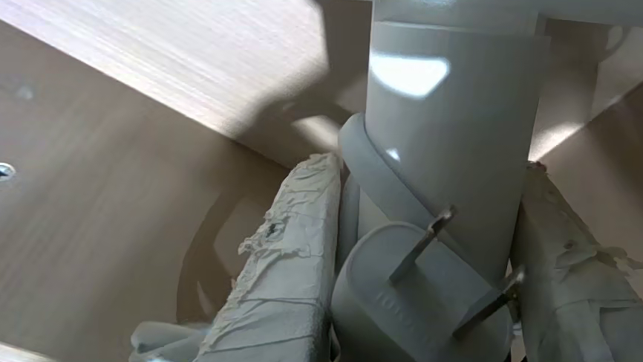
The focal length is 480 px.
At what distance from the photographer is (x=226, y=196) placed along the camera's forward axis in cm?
22.4

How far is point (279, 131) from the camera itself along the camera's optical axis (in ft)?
0.764

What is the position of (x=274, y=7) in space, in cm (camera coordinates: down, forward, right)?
(-6.6, 18.6, -1.7)

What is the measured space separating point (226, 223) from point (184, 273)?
0.031 metres

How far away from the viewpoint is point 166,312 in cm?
18.4

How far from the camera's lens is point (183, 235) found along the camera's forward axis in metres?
0.204

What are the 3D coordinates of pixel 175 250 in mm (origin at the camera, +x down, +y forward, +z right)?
(28, 199, -58)

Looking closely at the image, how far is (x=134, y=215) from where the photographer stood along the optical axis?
199 mm

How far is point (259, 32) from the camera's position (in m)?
0.196

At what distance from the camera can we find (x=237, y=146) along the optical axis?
242 millimetres

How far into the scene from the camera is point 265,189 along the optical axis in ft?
0.781

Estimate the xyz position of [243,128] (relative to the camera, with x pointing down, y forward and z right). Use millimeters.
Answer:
(-25, 237, -37)

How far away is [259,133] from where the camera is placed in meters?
0.237
